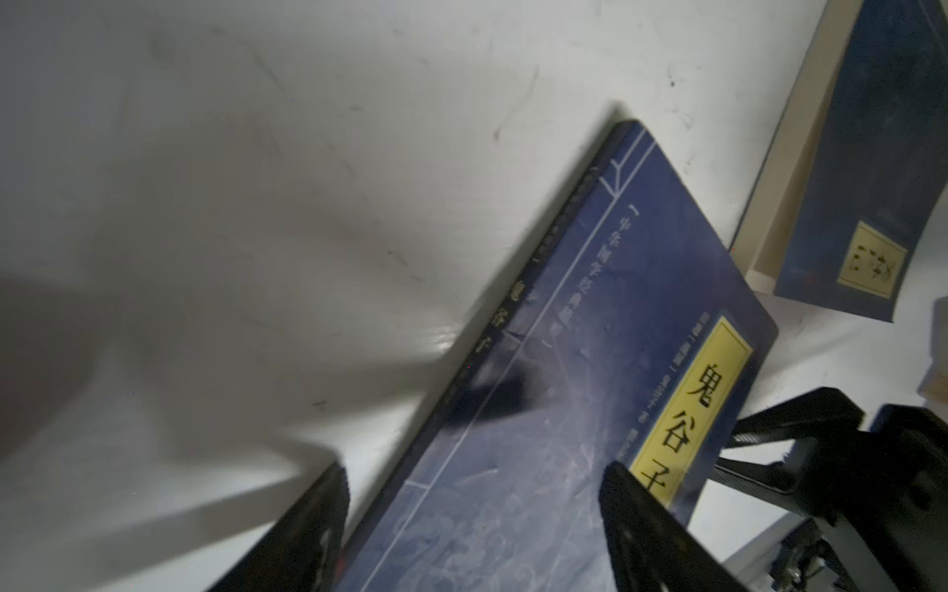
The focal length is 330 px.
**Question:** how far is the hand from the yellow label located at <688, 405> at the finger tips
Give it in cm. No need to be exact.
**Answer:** ~10 centimetres.

